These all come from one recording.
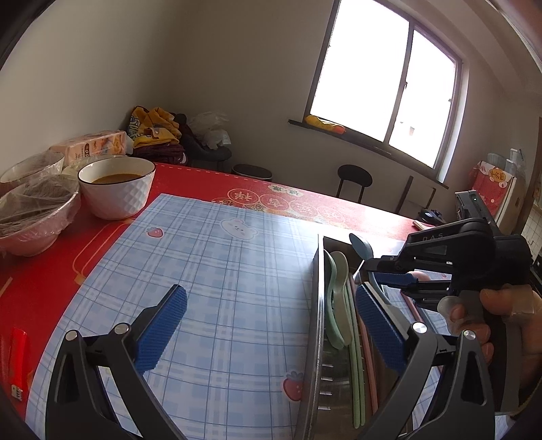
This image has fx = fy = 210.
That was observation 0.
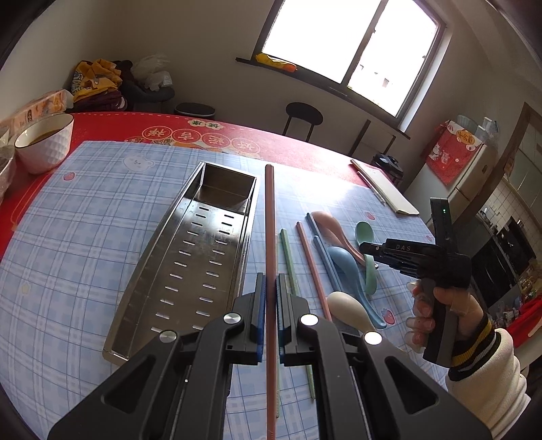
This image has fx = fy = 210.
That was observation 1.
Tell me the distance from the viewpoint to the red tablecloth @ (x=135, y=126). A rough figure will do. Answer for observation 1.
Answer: 396 mm
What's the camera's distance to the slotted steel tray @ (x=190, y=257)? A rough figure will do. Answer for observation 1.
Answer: 223 mm
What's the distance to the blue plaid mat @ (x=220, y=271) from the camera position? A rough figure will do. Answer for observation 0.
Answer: 252 mm
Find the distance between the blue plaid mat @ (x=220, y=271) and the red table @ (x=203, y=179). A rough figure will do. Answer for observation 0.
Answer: 323 mm
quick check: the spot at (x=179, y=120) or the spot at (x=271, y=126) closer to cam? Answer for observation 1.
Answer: the spot at (x=179, y=120)
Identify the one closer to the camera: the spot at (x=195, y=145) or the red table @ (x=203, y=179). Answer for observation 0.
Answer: the red table @ (x=203, y=179)
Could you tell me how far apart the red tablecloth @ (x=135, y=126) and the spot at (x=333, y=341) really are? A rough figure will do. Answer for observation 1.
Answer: 563 mm
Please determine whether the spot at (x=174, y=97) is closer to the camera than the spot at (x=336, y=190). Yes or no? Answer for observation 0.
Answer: yes
